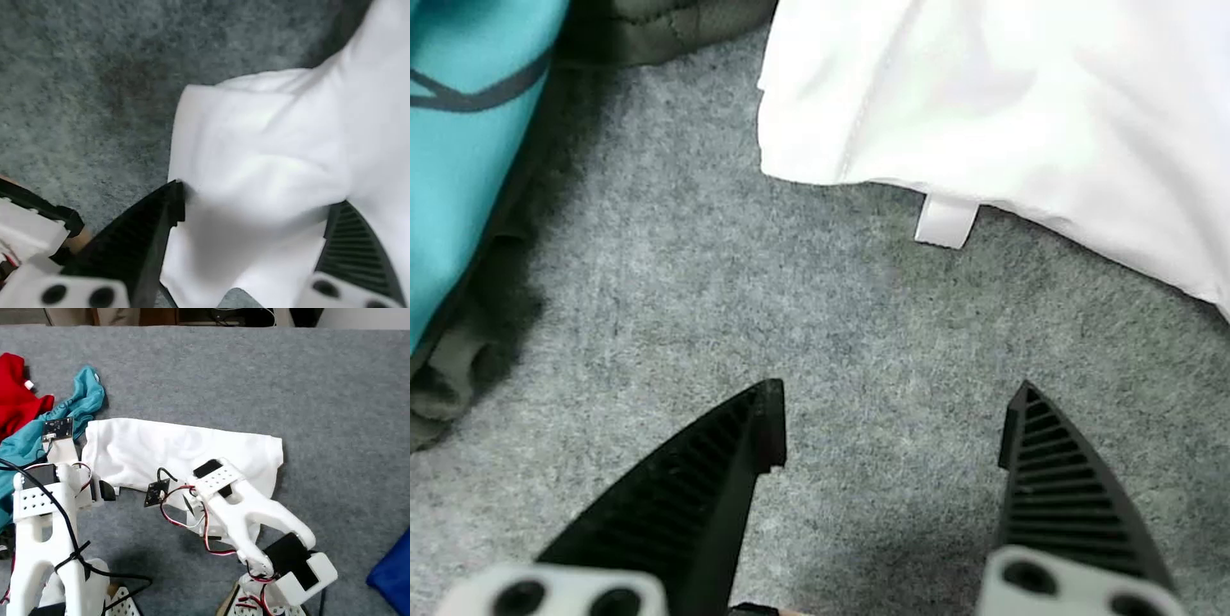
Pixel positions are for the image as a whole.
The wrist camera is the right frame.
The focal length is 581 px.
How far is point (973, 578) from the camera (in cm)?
20.5
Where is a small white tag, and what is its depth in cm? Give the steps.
Pixel: (946, 223)
Opposite edges: (921, 215), (970, 226)
Size in the image = √((970 − 921)² + (226 − 215)²) = 50 px
True size ≈ 1.5 cm
Distance from the camera = focal length × true size ÷ size in the image = 581 × 1.5 ÷ 50 = 17.4 cm
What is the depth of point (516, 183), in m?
0.153
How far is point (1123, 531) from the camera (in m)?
0.082
